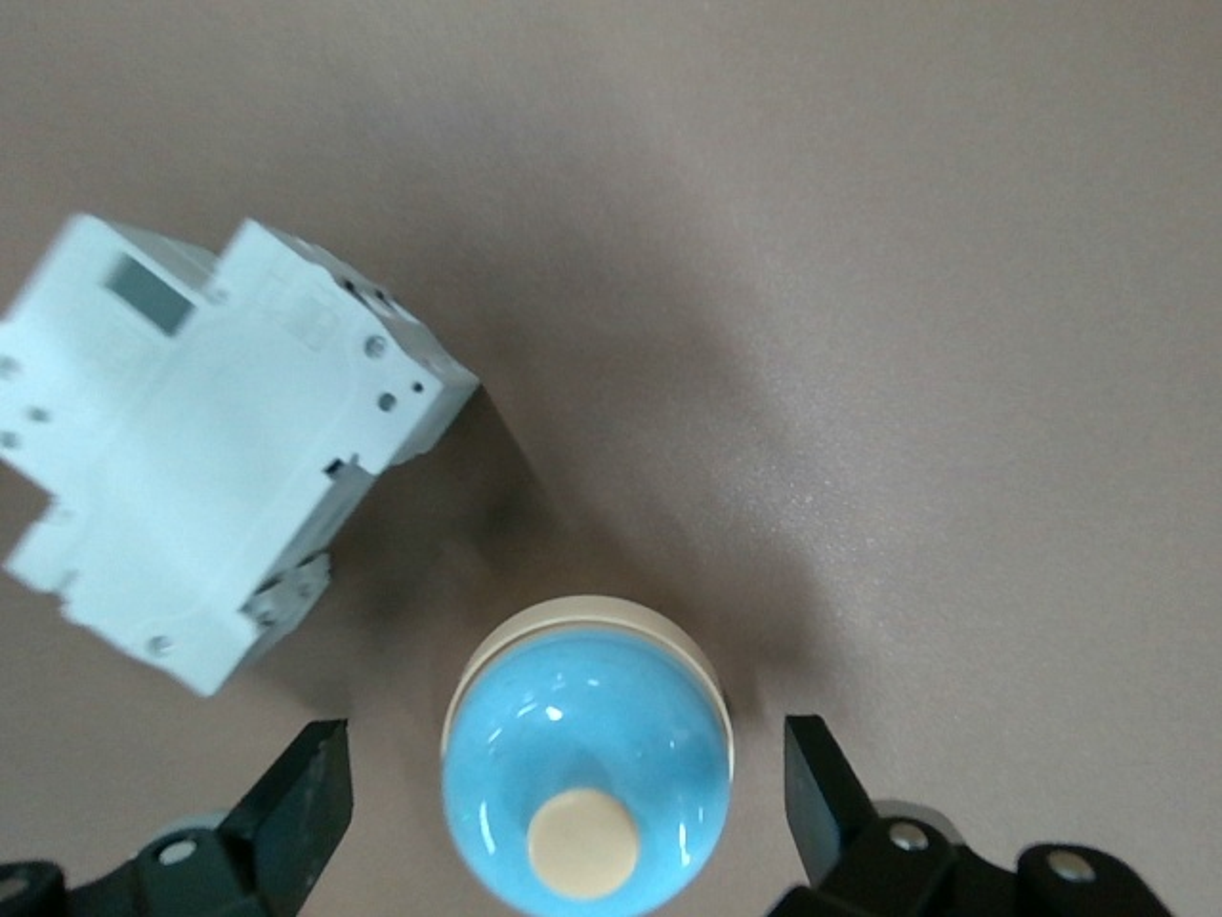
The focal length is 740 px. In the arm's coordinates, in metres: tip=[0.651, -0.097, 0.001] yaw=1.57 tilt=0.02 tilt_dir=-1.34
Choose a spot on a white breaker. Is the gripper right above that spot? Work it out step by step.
White breaker: pixel (205, 409)
Spot straight below the gripper: (566, 730)
Error right in the image ≈ -0.058 m
Error up in the image ≈ 0.073 m
Image right, in the arm's axes = (cos(yaw), sin(yaw)) = (cos(1.57), sin(1.57)) = (0.001, 1.000)
Image up, in the arm's axes = (-sin(yaw), cos(yaw)) = (-1.000, 0.001)
Move = error right × image right + error up × image up = -0.058 × (0.001, 1.000) + 0.073 × (-1.000, 0.001) = (-0.073, -0.058) m
Target = tip + move = (0.651, -0.097) + (-0.073, -0.058) = (0.578, -0.155) m
Distance to move = √((-0.073)² + (-0.058)²) = 0.093 m
Lined up (within 0.02 m)? 0.093 ≥ 0.02, so no
